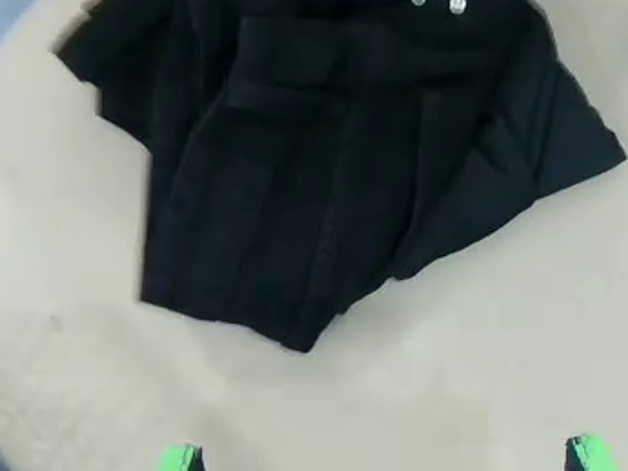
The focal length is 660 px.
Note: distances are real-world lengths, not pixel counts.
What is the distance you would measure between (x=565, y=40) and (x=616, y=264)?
0.140 meters

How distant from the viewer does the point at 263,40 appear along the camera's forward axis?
0.281 m

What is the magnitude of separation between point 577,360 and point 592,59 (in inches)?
7.17

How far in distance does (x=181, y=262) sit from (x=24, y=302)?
0.155 meters

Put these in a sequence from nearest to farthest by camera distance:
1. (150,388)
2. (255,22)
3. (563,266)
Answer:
(255,22), (563,266), (150,388)

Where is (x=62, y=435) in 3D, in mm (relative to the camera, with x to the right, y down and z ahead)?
(-164, 127, 392)

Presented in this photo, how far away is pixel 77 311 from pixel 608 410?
32.8cm

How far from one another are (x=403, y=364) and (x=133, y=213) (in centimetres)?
18.7

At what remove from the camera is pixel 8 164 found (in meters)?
0.419

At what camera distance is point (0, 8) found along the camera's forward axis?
1459 millimetres

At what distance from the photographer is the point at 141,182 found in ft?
1.316

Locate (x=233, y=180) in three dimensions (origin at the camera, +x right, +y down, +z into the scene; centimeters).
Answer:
(-3.7, -2.5, 30.5)

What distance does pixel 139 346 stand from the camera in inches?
15.35

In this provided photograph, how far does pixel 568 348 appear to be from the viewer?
351mm

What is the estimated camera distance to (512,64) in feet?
1.065

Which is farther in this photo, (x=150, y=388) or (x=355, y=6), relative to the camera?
(x=150, y=388)

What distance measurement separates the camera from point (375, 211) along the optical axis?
31.9 cm

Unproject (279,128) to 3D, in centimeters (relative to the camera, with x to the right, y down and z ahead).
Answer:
(-1.6, -4.9, 29.9)

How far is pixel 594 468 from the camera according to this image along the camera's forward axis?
0.110 m

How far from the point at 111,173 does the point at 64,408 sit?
0.501ft

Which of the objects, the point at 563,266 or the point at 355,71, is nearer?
the point at 355,71

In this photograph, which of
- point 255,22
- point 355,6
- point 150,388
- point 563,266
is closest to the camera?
point 255,22

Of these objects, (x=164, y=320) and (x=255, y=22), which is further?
(x=164, y=320)
